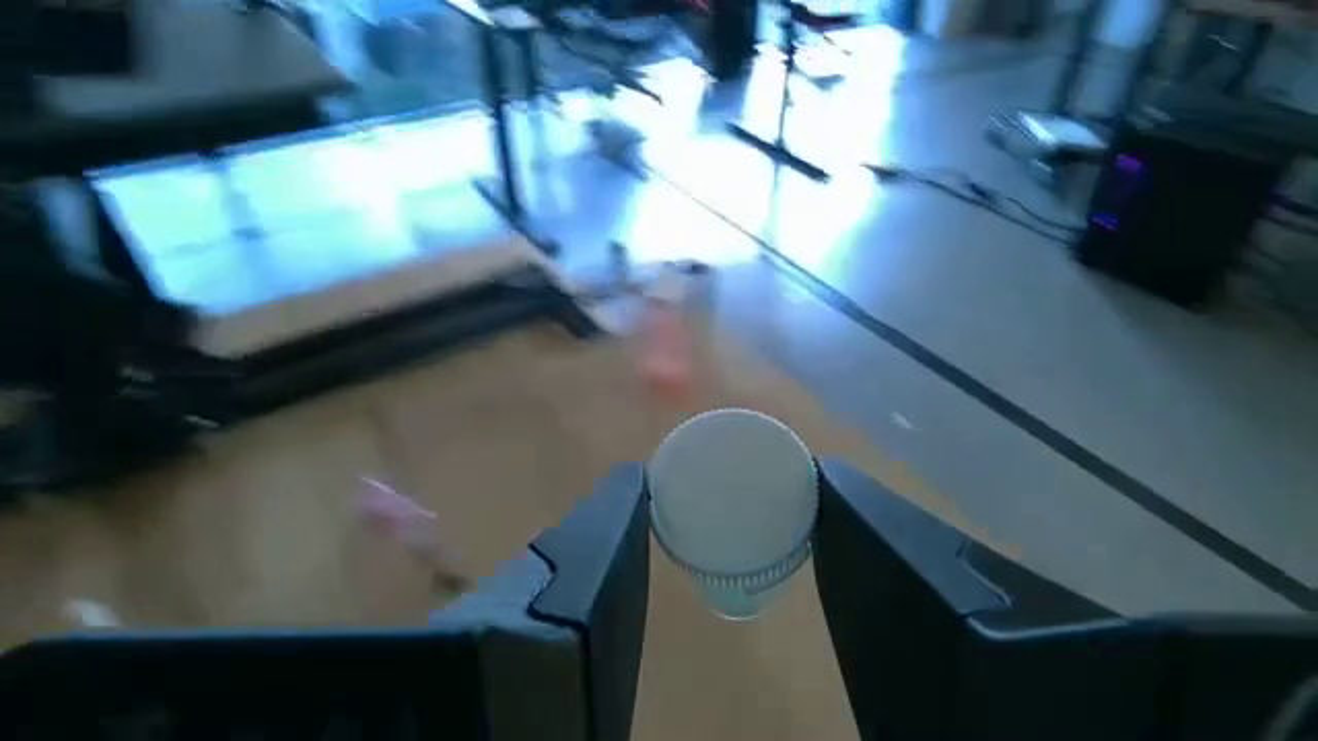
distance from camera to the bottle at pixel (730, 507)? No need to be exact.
10 cm.
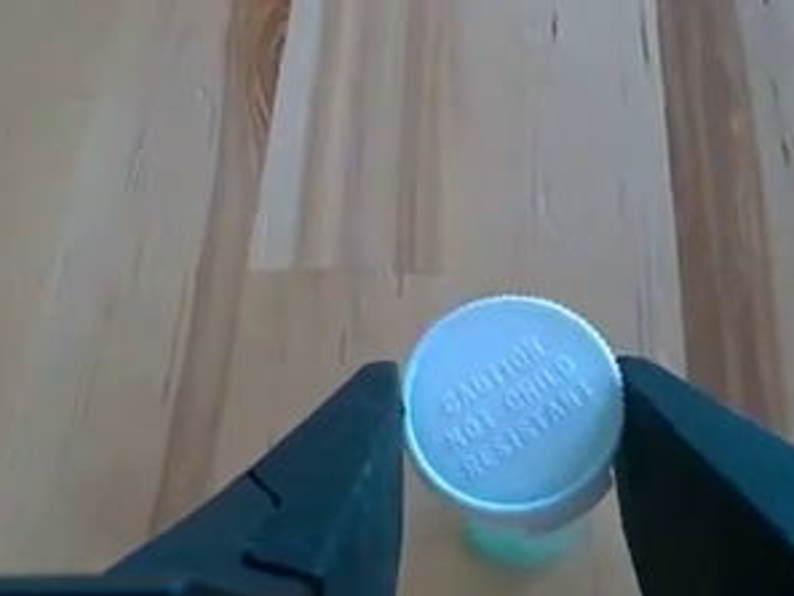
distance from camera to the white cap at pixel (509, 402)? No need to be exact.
10 cm.
